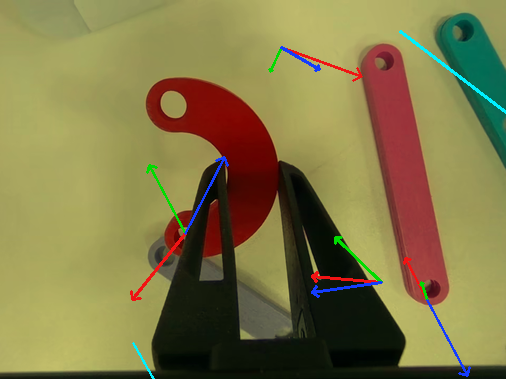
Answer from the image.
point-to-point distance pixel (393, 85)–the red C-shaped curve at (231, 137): 3.7 inches
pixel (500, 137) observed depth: 6.7 inches
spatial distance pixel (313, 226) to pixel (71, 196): 5.2 inches
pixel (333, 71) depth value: 6.9 inches
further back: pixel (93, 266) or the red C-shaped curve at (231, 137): pixel (93, 266)
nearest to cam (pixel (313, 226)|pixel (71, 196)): pixel (313, 226)
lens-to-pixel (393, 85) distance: 6.6 inches
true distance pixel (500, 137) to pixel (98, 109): 7.9 inches
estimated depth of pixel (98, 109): 6.7 inches
